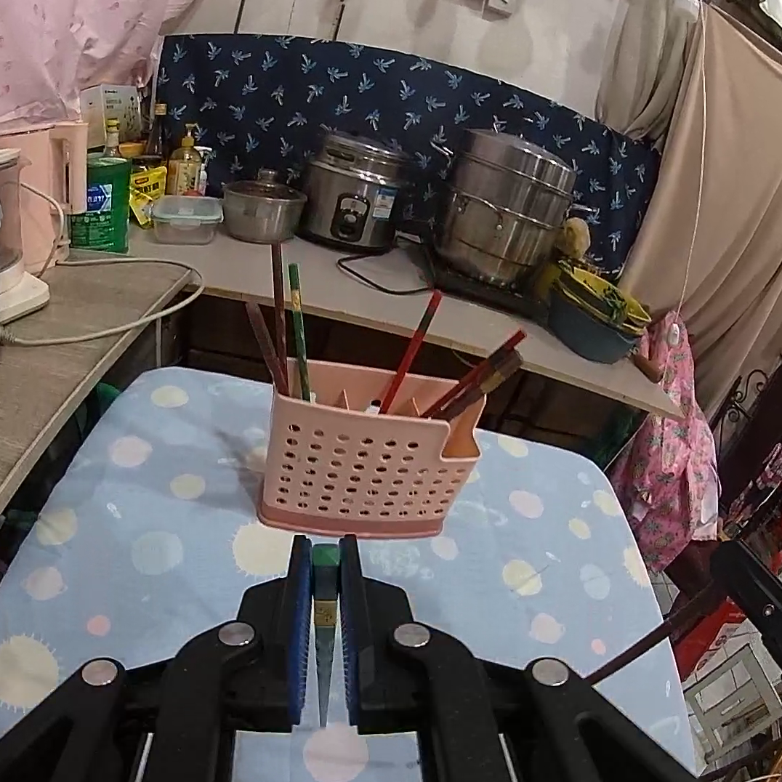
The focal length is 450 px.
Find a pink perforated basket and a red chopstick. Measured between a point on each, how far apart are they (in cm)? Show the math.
Pink perforated basket: pixel (345, 469), depth ≈ 36.6 cm
Red chopstick: pixel (402, 371), depth ≈ 37.5 cm
Offset in the image plane ≈ 9.6 cm
Depth offset = 37.5 − 36.6 = 0.9 cm
Distance = √(offset in the image plane² + depth offset²) = √(9.6² + 0.9²) = 9.6 cm
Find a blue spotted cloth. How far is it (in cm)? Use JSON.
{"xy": [143, 551], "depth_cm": 35.7}
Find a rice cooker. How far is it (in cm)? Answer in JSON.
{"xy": [357, 177], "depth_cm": 84.1}
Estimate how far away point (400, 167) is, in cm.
86.3
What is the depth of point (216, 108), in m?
0.983
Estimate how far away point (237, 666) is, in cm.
7.1
